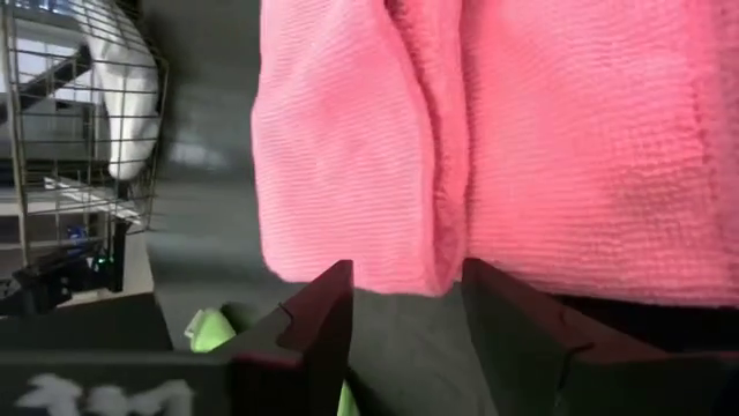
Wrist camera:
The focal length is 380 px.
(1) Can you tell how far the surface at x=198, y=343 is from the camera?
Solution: approximately 10.7 inches
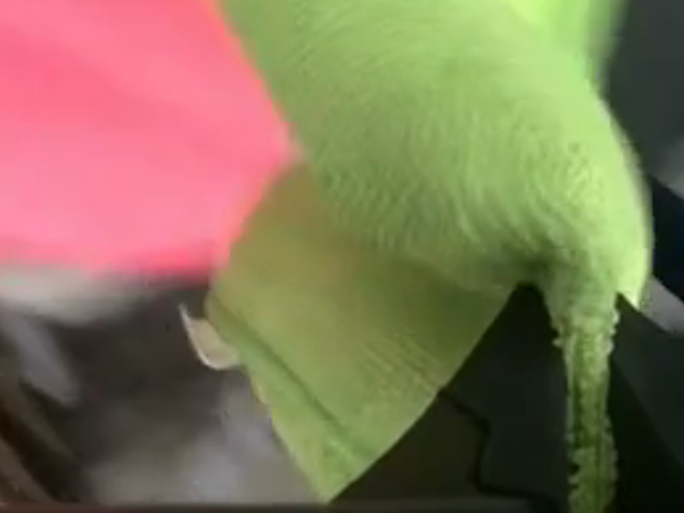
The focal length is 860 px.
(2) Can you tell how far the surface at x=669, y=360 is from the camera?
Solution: approximately 3.1 inches
